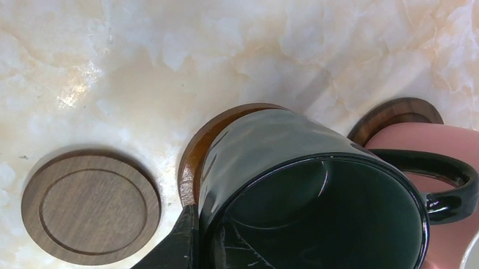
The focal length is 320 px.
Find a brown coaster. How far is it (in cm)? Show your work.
Position in the image: (91, 205)
Edge pixels: (21, 207), (159, 207)
Apparent size = 159 - 21 = 138 px
Real size ~ 8.9 cm
Distance = focal length * real size / apparent size = 320 * 8.9 / 138 = 20.6 cm
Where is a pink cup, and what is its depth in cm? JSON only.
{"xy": [469, 248], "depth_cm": 15.0}
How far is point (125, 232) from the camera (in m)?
0.23
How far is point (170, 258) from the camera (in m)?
0.09
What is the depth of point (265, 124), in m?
0.15
